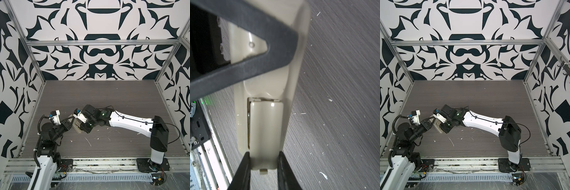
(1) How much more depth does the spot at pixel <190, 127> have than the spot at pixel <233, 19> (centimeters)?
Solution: 18.4 cm
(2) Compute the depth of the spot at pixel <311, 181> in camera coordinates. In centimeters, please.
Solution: 22.0 cm
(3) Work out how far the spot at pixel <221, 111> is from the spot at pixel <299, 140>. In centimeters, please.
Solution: 19.4 cm
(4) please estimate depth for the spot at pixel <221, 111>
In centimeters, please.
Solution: 24.2 cm
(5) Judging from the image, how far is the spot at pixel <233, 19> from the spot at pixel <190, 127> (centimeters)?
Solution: 30.2 cm
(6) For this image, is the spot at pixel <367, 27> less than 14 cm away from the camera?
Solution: no
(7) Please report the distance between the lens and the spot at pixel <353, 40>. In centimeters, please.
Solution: 24.5 cm
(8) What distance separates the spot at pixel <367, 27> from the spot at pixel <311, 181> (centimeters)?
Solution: 30.1 cm
